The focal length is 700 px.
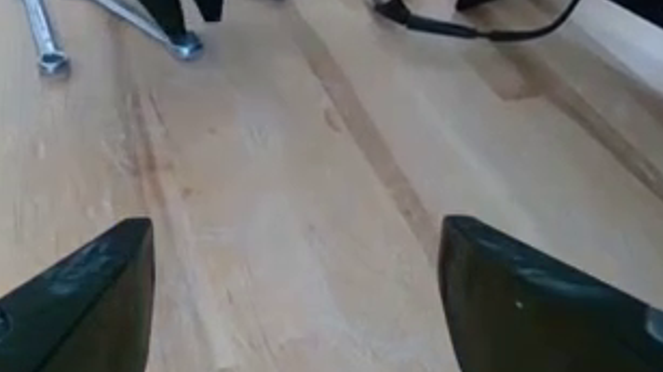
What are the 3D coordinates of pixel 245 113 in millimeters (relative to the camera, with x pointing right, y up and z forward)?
(-43, 36, 343)

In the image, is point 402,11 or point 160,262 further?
point 402,11

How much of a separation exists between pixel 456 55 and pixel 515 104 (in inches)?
1.84

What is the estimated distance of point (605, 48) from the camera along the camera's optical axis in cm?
42.4

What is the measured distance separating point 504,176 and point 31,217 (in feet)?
0.685

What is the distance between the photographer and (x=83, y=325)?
0.224 feet

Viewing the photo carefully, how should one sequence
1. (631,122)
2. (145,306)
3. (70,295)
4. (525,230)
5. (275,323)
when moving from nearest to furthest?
(70,295), (145,306), (275,323), (525,230), (631,122)

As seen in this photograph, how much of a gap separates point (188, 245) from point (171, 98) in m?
0.095

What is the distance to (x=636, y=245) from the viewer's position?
315 mm

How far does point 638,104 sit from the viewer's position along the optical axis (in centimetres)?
38.8

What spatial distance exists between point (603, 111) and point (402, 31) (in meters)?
0.114

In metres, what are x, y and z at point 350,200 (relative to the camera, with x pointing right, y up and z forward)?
(0.007, -0.006, 0.311)

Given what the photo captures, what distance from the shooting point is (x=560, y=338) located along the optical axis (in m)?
0.083

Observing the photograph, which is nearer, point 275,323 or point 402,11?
point 275,323

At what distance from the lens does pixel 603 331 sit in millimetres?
75

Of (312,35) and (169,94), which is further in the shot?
(312,35)

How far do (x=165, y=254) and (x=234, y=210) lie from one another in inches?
1.45

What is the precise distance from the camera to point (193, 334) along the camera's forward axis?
9.97 inches

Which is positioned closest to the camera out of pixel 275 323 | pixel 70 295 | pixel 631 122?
pixel 70 295

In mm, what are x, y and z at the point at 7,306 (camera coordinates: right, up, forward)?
(-34, -13, 72)

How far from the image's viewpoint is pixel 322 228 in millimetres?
298

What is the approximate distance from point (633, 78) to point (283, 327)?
0.839 ft

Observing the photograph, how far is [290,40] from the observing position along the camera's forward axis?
393mm
